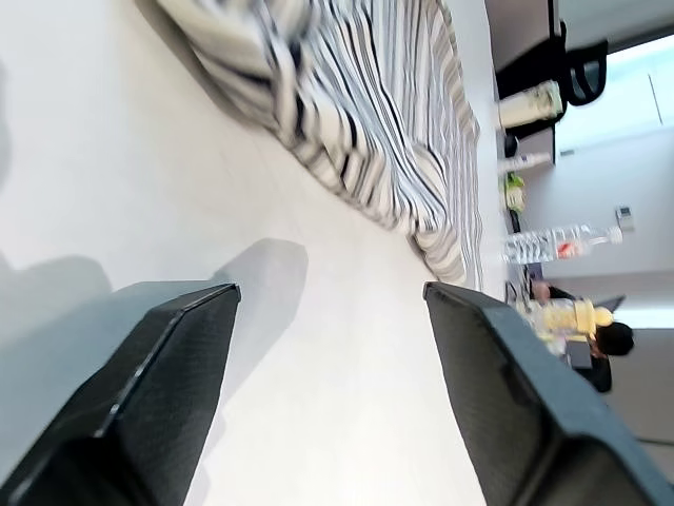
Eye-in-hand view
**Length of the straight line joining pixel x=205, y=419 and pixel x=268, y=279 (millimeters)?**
about 61 mm

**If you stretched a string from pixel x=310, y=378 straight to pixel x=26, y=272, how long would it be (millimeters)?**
about 106 mm

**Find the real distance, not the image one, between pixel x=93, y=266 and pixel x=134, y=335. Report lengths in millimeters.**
about 31 mm

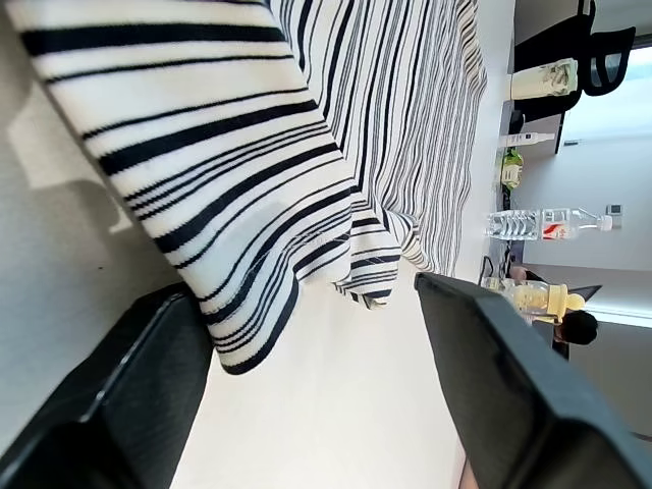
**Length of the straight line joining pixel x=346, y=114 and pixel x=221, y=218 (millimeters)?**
about 98 mm

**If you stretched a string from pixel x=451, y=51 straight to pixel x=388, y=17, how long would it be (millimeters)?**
about 158 mm

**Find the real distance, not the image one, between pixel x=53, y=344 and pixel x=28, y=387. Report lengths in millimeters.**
about 10 mm

